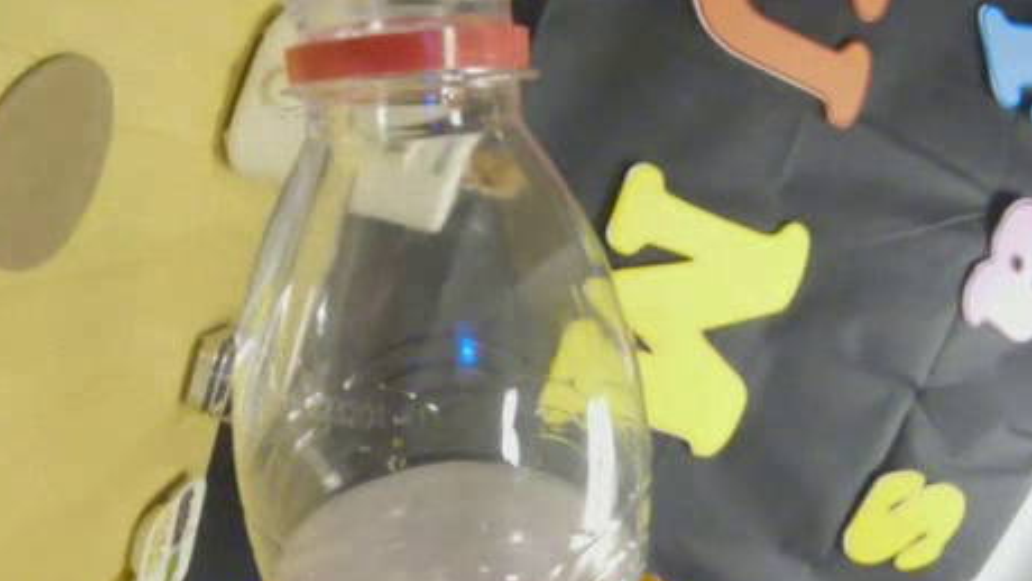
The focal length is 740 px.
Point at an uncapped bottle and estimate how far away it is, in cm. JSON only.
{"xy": [443, 402], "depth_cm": 8.7}
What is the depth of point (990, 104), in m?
0.90
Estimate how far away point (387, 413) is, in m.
0.09
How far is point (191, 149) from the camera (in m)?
0.46
